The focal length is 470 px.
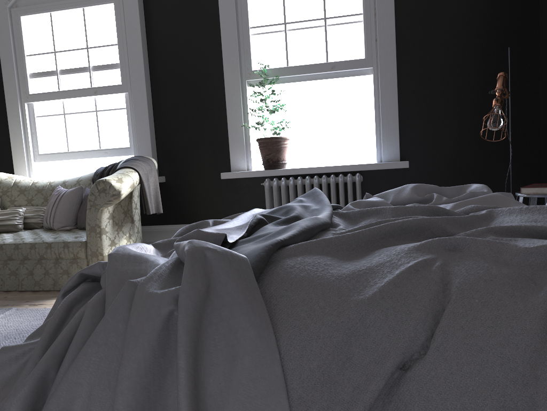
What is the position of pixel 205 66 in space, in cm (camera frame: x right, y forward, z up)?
(-77, 538, 168)

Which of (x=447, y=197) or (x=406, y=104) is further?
(x=406, y=104)

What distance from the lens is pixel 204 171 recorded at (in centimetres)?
553

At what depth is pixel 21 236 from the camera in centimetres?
443

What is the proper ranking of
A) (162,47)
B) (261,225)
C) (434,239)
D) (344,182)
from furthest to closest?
(162,47)
(344,182)
(261,225)
(434,239)

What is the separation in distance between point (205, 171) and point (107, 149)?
124 centimetres

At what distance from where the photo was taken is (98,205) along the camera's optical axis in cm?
399

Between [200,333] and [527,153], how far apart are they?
15.4ft

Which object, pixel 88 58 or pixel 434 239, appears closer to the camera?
pixel 434 239

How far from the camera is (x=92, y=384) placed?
116cm

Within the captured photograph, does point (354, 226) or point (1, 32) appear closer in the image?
point (354, 226)

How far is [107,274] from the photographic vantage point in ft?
4.52

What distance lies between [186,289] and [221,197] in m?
4.39

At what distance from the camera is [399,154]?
4956mm

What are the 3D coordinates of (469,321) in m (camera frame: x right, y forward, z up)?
(0.47, 1.13, -0.26)

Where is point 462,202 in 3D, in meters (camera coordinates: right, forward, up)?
(0.83, 2.08, 0.05)

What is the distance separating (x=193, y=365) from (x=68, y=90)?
5.36 metres

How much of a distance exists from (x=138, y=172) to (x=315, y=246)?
3.09 m

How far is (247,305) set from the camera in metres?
1.20

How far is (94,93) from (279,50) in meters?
2.23

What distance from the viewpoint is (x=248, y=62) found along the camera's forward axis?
5.17 meters

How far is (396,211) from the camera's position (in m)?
2.07

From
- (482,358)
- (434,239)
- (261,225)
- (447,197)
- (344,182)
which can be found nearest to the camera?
(482,358)
